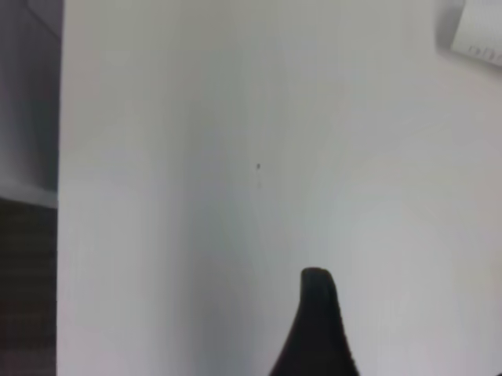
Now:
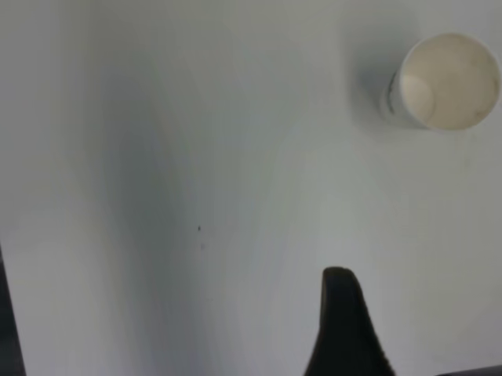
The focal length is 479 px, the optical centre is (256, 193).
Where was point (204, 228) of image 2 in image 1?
[264, 168]
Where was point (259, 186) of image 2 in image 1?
[326, 129]
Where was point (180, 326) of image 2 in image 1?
[229, 269]
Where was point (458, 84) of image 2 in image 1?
out of view
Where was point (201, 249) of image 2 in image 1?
[259, 190]
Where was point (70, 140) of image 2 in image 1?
[143, 72]
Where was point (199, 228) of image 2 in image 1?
[259, 168]
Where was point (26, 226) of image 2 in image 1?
[89, 152]
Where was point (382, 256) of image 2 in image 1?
[459, 215]
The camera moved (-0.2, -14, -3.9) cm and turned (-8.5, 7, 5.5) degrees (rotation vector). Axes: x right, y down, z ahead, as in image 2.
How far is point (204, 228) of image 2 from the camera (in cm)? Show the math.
In image 1: (264, 168)
Lens distortion: small
Corrected for the turn = (264, 168) rotated by (8.5, -7, -5.5) degrees = (199, 97)
Shift in y = 97 - 228 = -131 px
Pixels from centre = 97 - 193 = -96 px
Depth = (focal length * move down - pixels from centre * move ahead) / shift = (479 * (-14) - (-96) * (-3.9)) / (-131) = (-6706 - 374.4) / (-131) = -7080.4 / (-131) = 54.0 cm
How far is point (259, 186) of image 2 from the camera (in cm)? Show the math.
In image 1: (326, 129)
Lens distortion: small
Corrected for the turn = (326, 129) rotated by (8.5, -7, -5.5) degrees = (258, 52)
Shift in y = 52 - 186 = -134 px
Pixels from centre = 52 - 193 = -141 px
Depth = (focal length * move down - pixels from centre * move ahead) / shift = (479 * (-14) - (-141) * (-3.9)) / (-134) = (-6706 - 549.9) / (-134) = -7255.9 / (-134) = 54.1 cm
